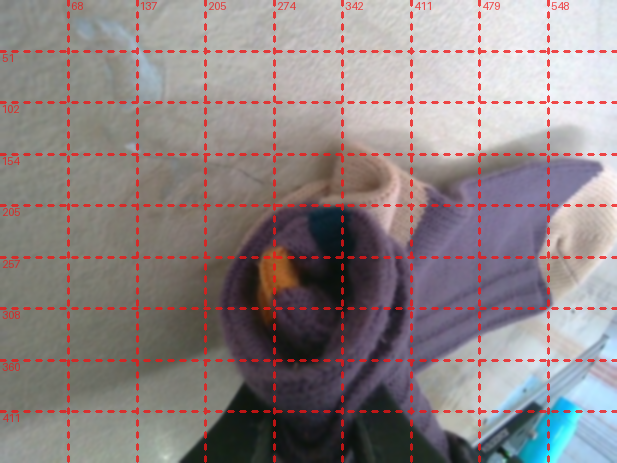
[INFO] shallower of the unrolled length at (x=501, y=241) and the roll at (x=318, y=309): The roll
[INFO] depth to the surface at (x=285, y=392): 2.5 in
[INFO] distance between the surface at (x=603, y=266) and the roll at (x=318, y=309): 13.9 in
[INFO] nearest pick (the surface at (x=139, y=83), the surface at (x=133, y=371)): The surface at (x=139, y=83)
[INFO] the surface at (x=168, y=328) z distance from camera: 3.4 in
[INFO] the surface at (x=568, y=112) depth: 6.1 in
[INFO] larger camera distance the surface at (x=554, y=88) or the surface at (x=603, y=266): The surface at (x=603, y=266)
